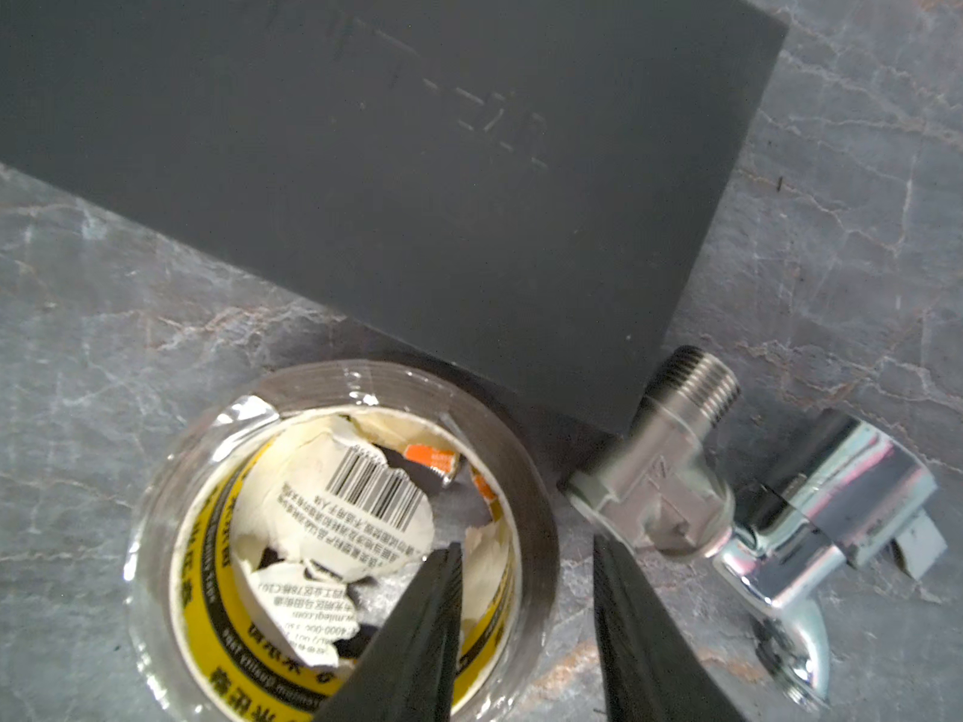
How far is the tape roll near 333,549 displaced sideways from the gripper fingers? Reply in plain English.
Answer:
Should be 5.3 cm left.
Along the direction of approach, how far does the tape roll near 333,549 lie ahead of the tips? Reply in plain English.
Answer:
Roughly 1.1 cm.
